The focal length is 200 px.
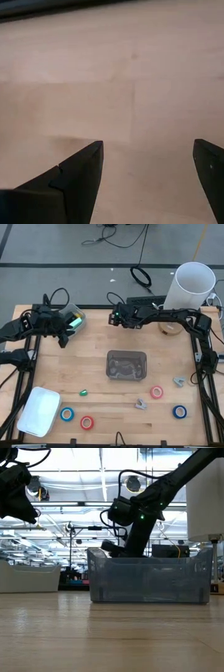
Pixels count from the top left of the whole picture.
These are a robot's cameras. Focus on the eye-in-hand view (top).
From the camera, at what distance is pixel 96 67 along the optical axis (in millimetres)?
171

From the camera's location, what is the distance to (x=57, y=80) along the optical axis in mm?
188

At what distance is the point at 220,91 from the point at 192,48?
0.037 meters

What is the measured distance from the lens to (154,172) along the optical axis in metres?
0.144

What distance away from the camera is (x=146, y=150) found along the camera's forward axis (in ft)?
0.485

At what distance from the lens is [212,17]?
0.441 ft

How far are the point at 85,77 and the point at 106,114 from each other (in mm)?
38

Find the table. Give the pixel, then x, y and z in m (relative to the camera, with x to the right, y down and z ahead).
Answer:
[146, 149], at (0.026, 0.028, 0.148)

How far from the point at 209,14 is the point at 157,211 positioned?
14.4cm

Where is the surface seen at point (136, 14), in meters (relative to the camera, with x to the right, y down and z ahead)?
(0.020, -0.078, 0.159)

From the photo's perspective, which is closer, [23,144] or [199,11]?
[199,11]

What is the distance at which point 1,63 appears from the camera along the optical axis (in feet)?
0.726

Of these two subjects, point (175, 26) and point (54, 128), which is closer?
point (175, 26)

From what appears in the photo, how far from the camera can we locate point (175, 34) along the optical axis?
0.145 m

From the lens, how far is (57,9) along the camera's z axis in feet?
0.619

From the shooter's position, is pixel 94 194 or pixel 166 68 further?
pixel 166 68

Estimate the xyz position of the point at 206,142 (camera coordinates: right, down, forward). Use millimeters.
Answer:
(47, 15, 97)
